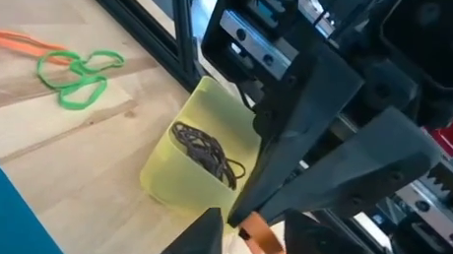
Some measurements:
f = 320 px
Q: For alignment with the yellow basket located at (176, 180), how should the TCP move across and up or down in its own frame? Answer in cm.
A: left 5.1 cm, then down 5.9 cm
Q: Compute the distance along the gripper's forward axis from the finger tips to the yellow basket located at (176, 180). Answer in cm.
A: about 17.2 cm
